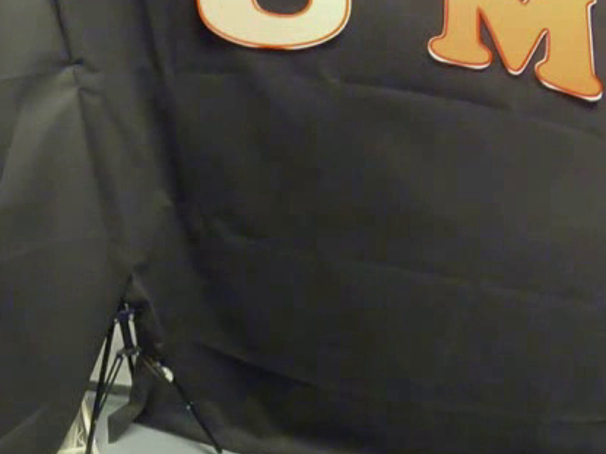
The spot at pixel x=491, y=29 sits 26.8 in from the camera.
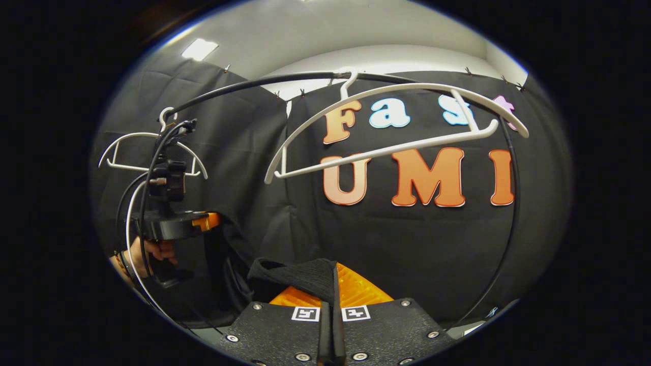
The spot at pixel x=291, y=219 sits 41.9 in from the camera.
